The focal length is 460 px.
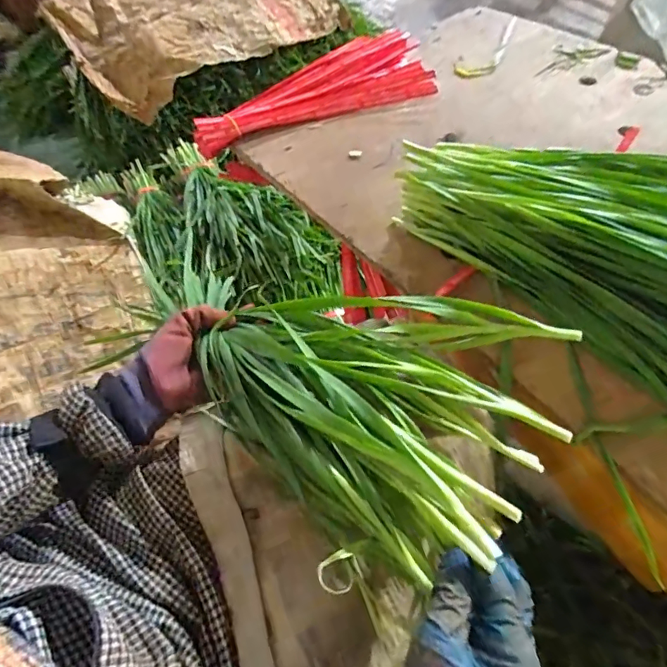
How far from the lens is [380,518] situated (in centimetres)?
29.9

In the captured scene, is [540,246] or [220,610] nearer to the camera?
[220,610]

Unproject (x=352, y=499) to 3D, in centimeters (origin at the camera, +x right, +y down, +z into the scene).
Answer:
(1.3, 11.2, 31.2)

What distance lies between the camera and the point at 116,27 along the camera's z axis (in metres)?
1.097

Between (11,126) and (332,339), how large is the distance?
1.529 meters

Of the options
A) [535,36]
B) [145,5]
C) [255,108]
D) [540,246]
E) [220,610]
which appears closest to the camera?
[220,610]

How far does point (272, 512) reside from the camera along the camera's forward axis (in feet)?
1.201

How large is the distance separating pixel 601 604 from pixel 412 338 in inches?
14.98

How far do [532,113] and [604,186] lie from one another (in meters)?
0.224

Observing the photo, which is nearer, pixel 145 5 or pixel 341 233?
pixel 341 233

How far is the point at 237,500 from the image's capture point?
1.215 feet

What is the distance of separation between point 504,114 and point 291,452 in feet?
1.679

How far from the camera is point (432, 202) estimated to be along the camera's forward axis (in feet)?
1.472

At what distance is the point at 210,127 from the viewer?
1.984ft

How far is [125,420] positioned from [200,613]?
0.530 feet

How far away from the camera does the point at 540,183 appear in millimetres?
422

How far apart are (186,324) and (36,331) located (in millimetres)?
375

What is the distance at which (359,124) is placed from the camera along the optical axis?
620mm

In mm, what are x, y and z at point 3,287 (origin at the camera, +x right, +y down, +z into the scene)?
(-492, -69, 686)

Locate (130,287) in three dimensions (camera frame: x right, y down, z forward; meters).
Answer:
(-0.335, -0.076, 0.760)

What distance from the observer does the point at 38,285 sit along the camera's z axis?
70.5 cm

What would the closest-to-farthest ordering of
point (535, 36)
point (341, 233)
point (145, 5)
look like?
point (341, 233)
point (535, 36)
point (145, 5)

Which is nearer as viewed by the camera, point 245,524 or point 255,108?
point 245,524
